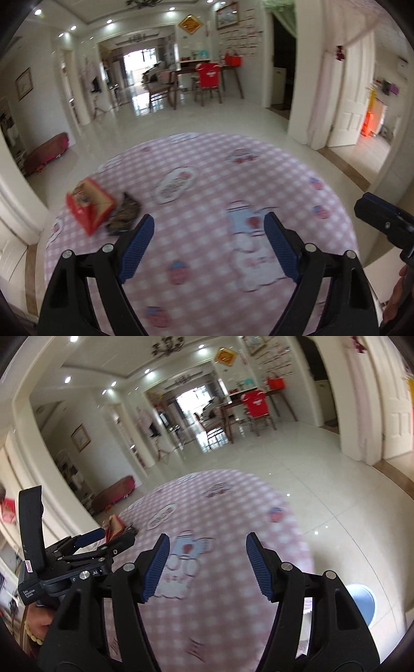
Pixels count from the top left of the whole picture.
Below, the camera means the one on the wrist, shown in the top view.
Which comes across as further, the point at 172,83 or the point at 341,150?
the point at 172,83

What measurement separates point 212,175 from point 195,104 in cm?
278.1

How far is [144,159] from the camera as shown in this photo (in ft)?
1.037

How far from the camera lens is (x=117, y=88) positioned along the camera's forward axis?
361.9cm

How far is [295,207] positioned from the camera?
0.211m

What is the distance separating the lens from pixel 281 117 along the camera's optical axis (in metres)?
2.139

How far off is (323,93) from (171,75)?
243.5cm

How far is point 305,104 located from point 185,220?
1716 millimetres

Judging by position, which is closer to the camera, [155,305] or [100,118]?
[155,305]

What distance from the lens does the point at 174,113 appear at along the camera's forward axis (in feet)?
7.940

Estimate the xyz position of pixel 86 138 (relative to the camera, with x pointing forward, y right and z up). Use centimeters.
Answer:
(217.5, -216.0, 60.4)

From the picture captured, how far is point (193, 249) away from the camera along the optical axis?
6.85 inches

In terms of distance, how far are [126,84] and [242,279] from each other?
5334mm

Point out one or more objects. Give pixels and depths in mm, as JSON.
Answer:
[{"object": "round counter", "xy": [297, 186], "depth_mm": 241}, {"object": "red carton", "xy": [89, 207], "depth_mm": 184}, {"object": "dark crumpled wrapper", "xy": [124, 214], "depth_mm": 211}]

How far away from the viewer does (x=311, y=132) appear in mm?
1412

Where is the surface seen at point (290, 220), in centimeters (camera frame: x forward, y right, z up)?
(19.6, 11.7, -6.7)

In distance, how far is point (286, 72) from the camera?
87.12 inches

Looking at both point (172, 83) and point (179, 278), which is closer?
point (179, 278)
